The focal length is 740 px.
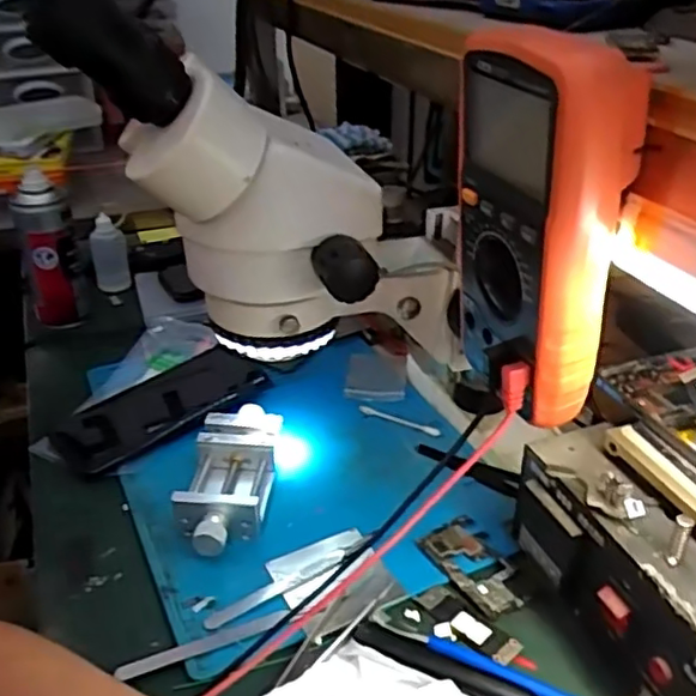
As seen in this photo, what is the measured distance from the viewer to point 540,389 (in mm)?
357

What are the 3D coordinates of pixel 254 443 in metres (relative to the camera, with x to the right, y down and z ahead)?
(-0.067, 0.069, 0.532)

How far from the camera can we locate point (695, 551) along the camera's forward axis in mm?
359

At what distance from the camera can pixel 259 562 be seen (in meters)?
0.471

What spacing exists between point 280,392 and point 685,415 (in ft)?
1.069

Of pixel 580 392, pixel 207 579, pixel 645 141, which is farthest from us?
pixel 207 579

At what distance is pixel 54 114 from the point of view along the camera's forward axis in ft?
3.197

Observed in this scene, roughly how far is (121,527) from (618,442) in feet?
1.061

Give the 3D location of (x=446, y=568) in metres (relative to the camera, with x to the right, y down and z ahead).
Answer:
(0.062, 0.139, 0.463)

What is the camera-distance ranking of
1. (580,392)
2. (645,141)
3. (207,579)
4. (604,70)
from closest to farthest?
(604,70) → (645,141) → (580,392) → (207,579)

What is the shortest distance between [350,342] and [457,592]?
0.304m

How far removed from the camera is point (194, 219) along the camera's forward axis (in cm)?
42.0

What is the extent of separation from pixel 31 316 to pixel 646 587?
1.978 feet

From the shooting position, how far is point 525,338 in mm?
362

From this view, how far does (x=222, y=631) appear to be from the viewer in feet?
1.381

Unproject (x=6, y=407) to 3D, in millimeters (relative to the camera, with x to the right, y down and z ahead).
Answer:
(-452, 79, 985)

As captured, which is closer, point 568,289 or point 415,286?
point 568,289

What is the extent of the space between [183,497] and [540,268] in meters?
0.276

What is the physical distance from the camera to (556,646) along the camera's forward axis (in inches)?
16.71

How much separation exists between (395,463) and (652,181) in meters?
0.289

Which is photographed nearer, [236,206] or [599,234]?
[599,234]

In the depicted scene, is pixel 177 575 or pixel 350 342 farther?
pixel 350 342

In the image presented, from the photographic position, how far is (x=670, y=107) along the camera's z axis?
299 millimetres
